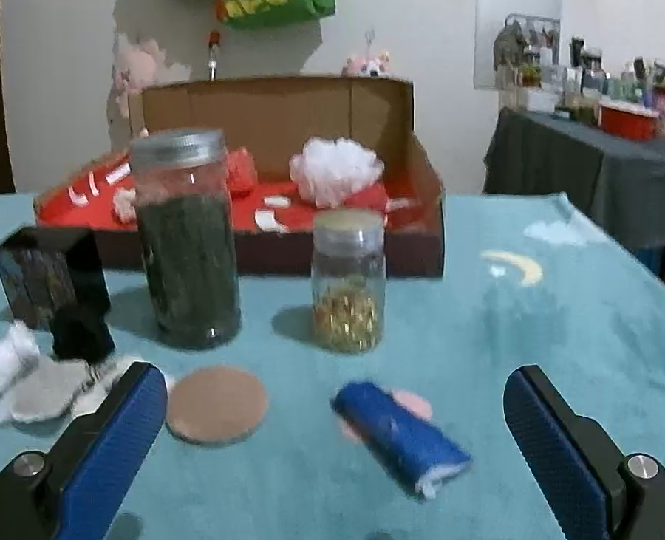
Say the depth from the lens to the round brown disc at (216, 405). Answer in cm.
22 centimetres or so.

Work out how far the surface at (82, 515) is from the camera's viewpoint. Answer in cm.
6 centimetres or so.

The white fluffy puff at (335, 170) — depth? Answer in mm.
Roughly 474 millimetres from the viewpoint.

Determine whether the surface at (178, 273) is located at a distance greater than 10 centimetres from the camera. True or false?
True

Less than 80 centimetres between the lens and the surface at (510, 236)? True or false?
True

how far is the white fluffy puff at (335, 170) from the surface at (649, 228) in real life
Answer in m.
Just about 0.71 metres.

